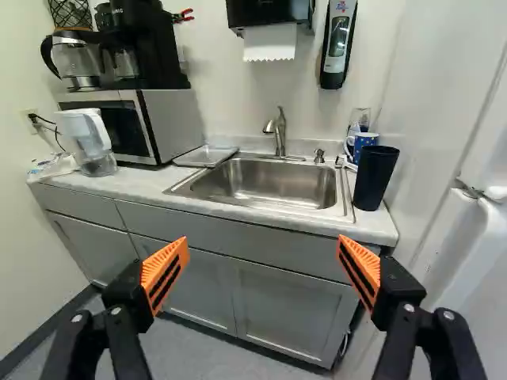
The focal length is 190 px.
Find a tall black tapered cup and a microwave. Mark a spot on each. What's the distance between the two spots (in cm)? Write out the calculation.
Tall black tapered cup: at (377, 161), depth ≈ 45.8 cm
Microwave: at (154, 126), depth ≈ 77.0 cm
Offset in the image plane ≈ 75.5 cm
Depth offset = 77.0 - 45.8 = 31.2 cm
Distance = sqrt(offset in the image plane^2 + depth offset^2) = sqrt(75.5^2 + 31.2^2) = 81.7 cm
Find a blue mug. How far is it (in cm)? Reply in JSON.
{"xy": [363, 138], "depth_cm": 75.0}
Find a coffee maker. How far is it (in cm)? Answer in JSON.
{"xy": [136, 45], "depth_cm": 75.5}
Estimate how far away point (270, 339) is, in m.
0.843
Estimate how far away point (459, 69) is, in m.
0.299
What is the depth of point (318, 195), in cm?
90.4
